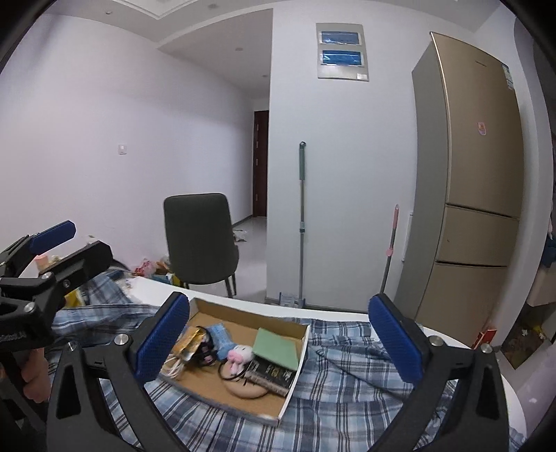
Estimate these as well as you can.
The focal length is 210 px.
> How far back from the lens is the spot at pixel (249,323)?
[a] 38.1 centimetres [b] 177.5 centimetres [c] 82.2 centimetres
a
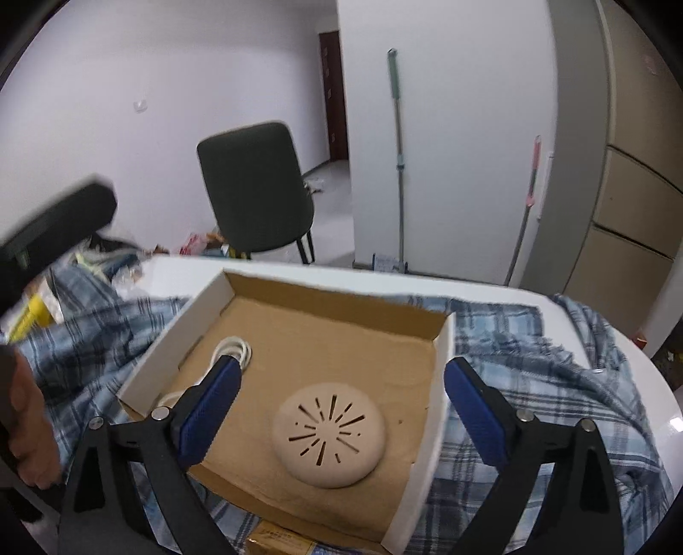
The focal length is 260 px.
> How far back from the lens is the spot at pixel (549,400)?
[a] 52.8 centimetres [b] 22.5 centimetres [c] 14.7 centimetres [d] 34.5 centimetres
c
